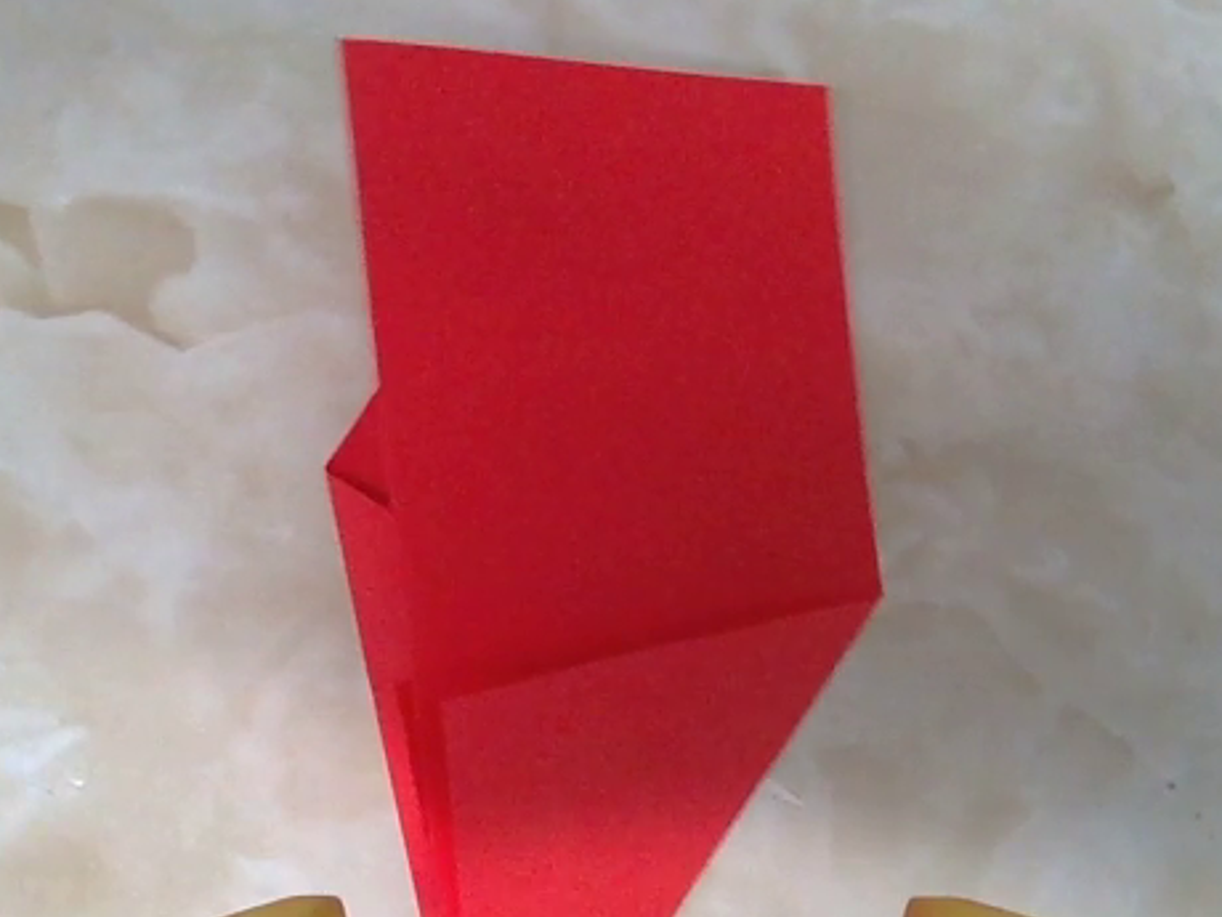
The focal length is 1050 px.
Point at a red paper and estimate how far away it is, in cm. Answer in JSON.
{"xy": [601, 498], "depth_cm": 18.4}
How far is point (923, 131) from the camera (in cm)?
22.2
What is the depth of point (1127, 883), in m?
0.21
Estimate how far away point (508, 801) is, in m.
0.18
